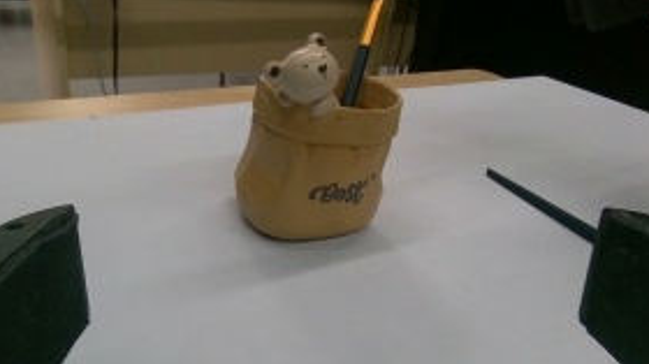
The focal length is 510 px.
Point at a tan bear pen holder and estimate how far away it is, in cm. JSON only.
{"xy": [309, 170], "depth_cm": 25.1}
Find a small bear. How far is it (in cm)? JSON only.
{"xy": [302, 75], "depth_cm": 22.3}
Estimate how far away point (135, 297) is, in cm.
22.5
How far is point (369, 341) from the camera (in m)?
0.219
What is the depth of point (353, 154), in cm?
25.2
